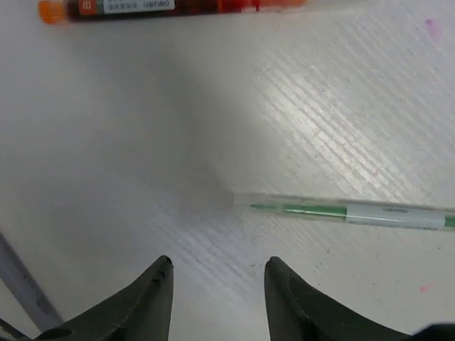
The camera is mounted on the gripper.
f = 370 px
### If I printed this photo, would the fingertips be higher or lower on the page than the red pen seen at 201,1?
Lower

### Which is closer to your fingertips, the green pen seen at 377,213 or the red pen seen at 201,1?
The green pen

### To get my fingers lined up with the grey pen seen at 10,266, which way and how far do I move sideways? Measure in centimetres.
Left: 11.2 centimetres

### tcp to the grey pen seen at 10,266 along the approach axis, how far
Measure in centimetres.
2.5 centimetres

